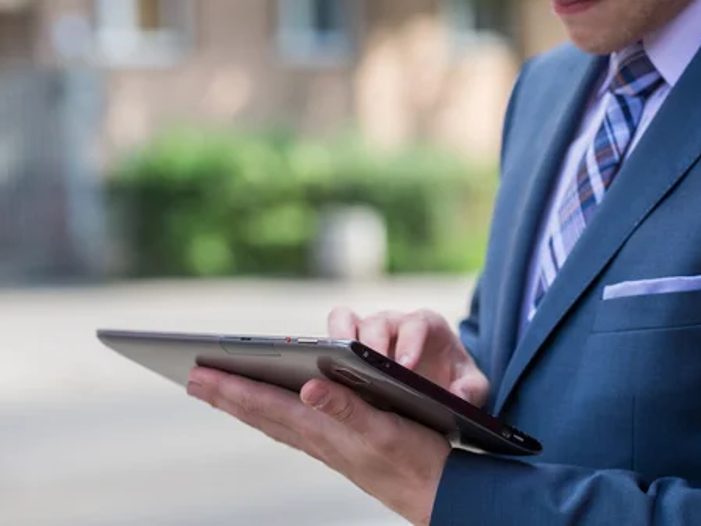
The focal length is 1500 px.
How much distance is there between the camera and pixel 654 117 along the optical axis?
189 centimetres

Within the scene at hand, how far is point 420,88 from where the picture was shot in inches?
820

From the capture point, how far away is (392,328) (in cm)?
211

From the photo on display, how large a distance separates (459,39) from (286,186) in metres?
5.69

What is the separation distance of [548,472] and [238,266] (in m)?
14.6

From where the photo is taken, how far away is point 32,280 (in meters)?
15.7

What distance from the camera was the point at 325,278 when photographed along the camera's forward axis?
15982mm

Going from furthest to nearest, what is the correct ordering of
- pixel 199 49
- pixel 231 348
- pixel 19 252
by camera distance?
1. pixel 199 49
2. pixel 19 252
3. pixel 231 348

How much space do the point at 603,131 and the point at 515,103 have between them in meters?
0.49

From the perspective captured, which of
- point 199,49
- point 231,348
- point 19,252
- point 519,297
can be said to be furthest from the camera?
point 199,49

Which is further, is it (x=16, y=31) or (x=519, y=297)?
(x=16, y=31)

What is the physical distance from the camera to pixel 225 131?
1747 centimetres

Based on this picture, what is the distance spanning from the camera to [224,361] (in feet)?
5.85

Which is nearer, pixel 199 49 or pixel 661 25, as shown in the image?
pixel 661 25

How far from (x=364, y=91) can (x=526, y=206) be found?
60.0 ft

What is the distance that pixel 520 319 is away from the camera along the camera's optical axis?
7.04 feet

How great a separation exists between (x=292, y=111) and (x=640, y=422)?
1820 cm

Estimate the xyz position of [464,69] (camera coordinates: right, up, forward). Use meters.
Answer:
(1.60, 2.73, 21.13)

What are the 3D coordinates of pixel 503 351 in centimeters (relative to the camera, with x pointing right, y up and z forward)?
(22, -13, 214)

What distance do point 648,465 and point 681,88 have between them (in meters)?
0.47

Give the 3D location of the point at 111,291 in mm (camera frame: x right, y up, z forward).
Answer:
(-2389, -281, 14937)

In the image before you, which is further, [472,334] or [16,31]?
[16,31]

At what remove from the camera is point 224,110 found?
1933 cm
